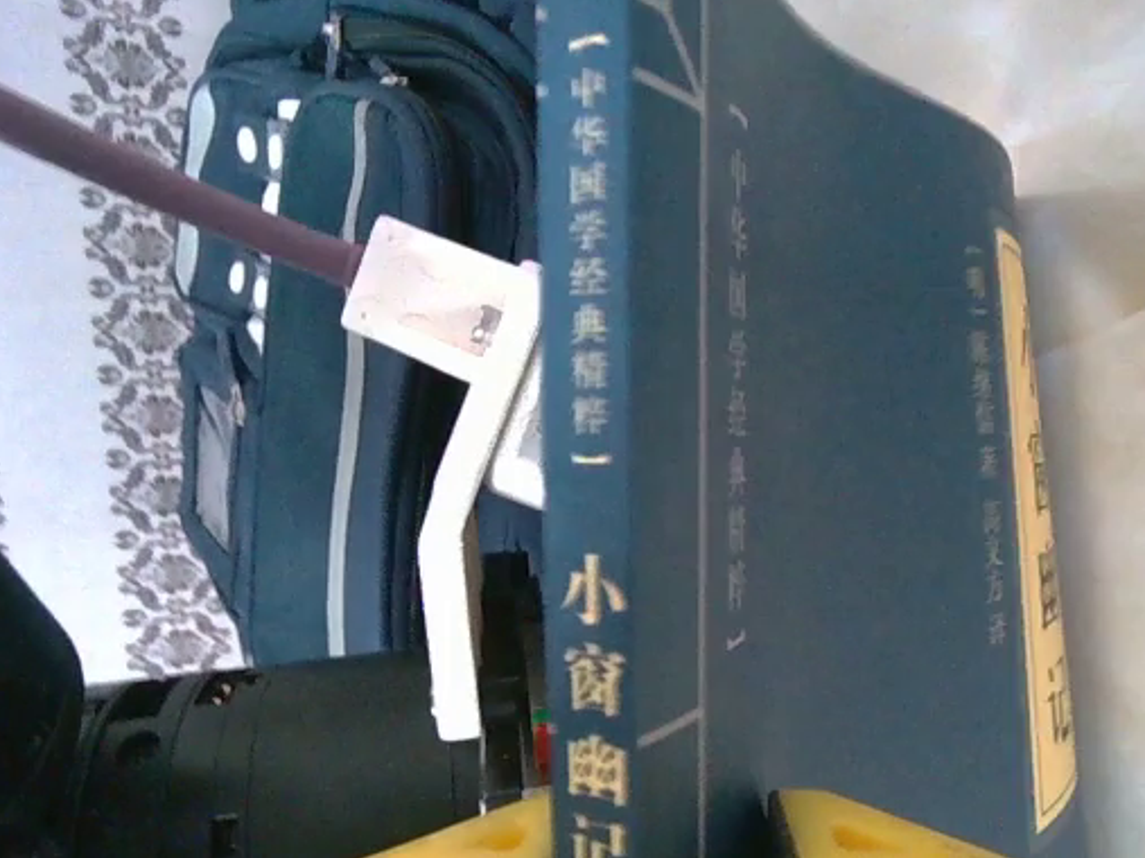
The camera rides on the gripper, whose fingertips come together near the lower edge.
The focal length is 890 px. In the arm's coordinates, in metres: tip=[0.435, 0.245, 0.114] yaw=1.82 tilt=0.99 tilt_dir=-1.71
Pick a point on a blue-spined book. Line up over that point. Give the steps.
Blue-spined book: at (800, 581)
Spot straight below the gripper: (907, 756)
Error right in the image ≈ 0.001 m
Error up in the image ≈ 0.025 m
Image right, in the arm's axes = (cos(yaw), sin(yaw)) = (cos(1.82), sin(1.82)) = (-0.247, 0.969)
Image up, in the arm's axes = (-sin(yaw), cos(yaw)) = (-0.969, -0.247)
Move = error right * image right + error up * image up = 0.001 * (-0.247, 0.969) + 0.025 * (-0.969, -0.247) = (-0.024, -0.005) m
Goal = tip + move = (0.435, 0.245) + (-0.024, -0.005) = (0.411, 0.240) m
Distance to move = sqrt((-0.024)^2 + (-0.005)^2) = 0.025 m
Already lined up (within 0.02 m)? 0.025 >= 0.02, so no
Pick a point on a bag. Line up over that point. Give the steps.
Bag: at (353, 102)
Spot straight below the gripper: (907, 756)
Error right in the image ≈ -0.211 m
Error up in the image ≈ 0.133 m
Image right, in the arm's axes = (cos(yaw), sin(yaw)) = (cos(1.82), sin(1.82)) = (-0.247, 0.969)
Image up, in the arm's axes = (-sin(yaw), cos(yaw)) = (-0.969, -0.247)
Move = error right * image right + error up * image up = -0.211 * (-0.247, 0.969) + 0.133 * (-0.969, -0.247) = (-0.077, -0.237) m
Goal = tip + move = (0.435, 0.245) + (-0.077, -0.237) = (0.358, 0.008) m
Distance to move = sqrt((-0.077)^2 + (-0.237)^2) = 0.249 m
Already lined up (within 0.02 m)? 0.249 >= 0.02, so no
